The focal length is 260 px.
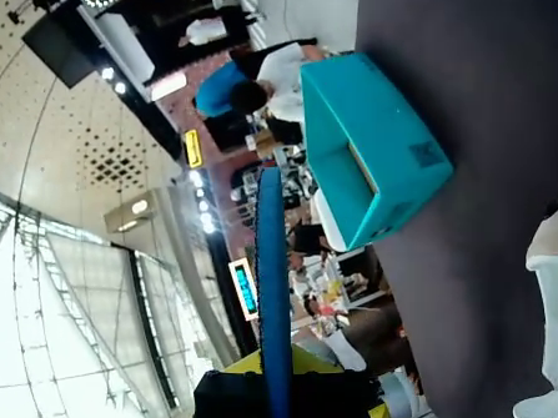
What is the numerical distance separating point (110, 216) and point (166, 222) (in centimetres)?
156.1

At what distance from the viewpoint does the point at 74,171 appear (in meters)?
4.895

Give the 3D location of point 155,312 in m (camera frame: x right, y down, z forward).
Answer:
(-3.093, 2.461, 5.630)

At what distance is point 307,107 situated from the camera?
0.556 meters

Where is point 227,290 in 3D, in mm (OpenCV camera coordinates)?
(-1486, 2305, 7211)

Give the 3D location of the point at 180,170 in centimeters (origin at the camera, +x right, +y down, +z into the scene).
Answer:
(-264.3, -110.6, 673.6)

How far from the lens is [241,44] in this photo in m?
5.612

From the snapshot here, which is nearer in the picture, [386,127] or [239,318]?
[386,127]

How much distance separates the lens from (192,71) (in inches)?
234.19

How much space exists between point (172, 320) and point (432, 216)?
22.265 feet

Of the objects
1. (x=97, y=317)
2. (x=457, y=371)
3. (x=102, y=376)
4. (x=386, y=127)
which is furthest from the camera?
(x=97, y=317)

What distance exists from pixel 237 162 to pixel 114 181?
329.8 centimetres

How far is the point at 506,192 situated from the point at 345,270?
271.1 cm

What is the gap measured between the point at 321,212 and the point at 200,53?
6.031 metres

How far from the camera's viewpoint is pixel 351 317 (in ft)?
8.007

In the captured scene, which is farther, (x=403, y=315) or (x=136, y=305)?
(x=136, y=305)

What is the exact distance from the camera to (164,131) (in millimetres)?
6280

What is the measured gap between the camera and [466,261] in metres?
0.366

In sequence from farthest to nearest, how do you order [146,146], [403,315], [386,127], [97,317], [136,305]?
[146,146] > [136,305] > [97,317] > [403,315] > [386,127]

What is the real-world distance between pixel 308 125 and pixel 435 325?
59.3cm

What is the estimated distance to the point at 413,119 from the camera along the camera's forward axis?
37.4 centimetres

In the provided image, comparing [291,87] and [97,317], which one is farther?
[97,317]

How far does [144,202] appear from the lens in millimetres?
6184
